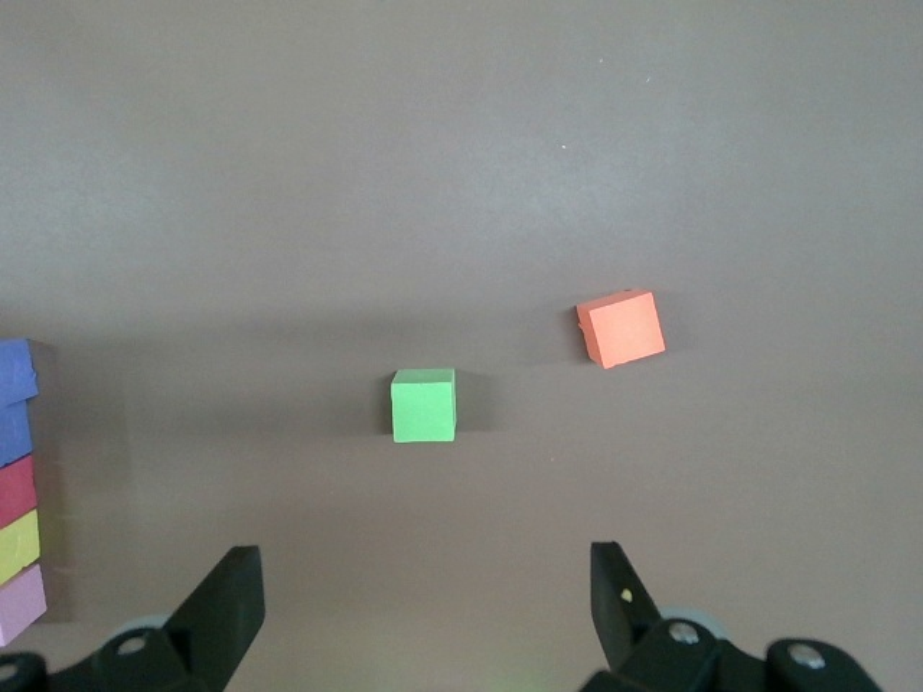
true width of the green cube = 6.0 centimetres
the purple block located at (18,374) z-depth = 57.9 centimetres
